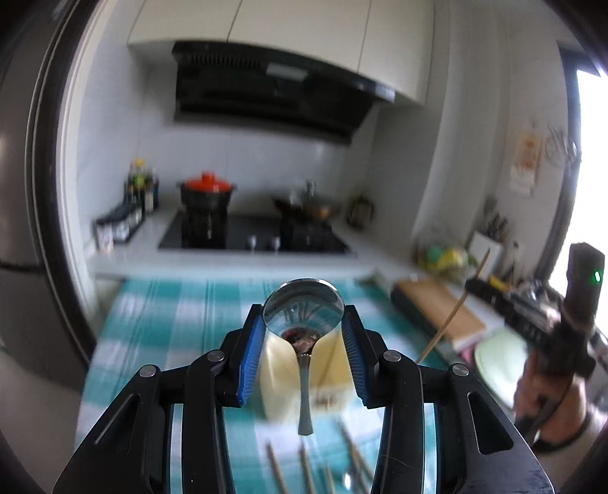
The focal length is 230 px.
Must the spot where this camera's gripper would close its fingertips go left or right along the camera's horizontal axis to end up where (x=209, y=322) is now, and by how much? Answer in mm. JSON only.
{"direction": "left", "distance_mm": 228}

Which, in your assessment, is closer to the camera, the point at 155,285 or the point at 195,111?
the point at 155,285

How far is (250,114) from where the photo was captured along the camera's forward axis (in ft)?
2.95

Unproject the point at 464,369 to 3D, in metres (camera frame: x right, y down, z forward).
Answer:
(0.059, 0.043, 0.063)

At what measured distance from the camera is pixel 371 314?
2.276ft

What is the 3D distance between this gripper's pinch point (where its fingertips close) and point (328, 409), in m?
0.32

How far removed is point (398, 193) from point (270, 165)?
0.65 m

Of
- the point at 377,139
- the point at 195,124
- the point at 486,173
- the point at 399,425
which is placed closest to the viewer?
the point at 399,425

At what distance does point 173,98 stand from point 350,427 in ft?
4.47

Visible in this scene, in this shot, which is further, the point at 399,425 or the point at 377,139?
the point at 377,139

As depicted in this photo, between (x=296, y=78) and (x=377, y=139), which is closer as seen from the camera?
(x=296, y=78)

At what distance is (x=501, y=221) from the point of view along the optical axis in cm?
72.1

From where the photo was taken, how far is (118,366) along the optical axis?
329 mm

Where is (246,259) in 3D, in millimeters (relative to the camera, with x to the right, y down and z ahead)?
(-181, 25, 745)

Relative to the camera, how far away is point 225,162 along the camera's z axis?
3.467 feet

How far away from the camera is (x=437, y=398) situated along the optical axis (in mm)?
61

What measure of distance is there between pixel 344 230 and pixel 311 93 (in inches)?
27.77

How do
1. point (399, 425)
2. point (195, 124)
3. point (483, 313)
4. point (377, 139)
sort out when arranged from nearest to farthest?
point (399, 425)
point (483, 313)
point (195, 124)
point (377, 139)

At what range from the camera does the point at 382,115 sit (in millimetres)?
1125

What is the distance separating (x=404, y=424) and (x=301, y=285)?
8.7cm

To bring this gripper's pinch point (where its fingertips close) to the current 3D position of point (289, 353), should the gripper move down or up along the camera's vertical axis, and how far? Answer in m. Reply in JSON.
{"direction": "down", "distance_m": 0.141}

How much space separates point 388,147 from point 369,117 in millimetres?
241

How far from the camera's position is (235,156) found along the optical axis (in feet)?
3.47

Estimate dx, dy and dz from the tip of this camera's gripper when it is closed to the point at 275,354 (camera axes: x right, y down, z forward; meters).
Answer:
(-0.043, 0.132, 0.224)

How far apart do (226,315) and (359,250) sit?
64.7cm

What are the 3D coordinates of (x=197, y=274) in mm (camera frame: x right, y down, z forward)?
(-314, 68, 653)

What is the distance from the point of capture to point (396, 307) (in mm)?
741
